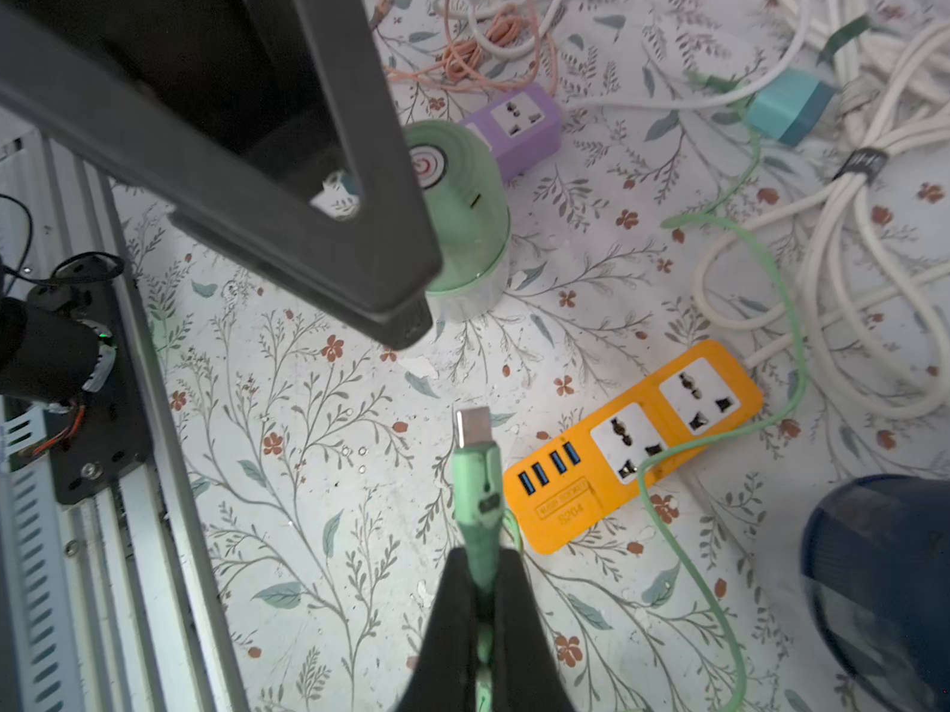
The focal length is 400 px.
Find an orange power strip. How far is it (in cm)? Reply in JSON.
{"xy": [574, 481], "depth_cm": 23.4}
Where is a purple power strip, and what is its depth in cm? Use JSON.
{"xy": [514, 125], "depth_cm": 32.2}
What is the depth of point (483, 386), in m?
0.29
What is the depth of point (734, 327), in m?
0.28
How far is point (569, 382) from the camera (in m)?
0.28
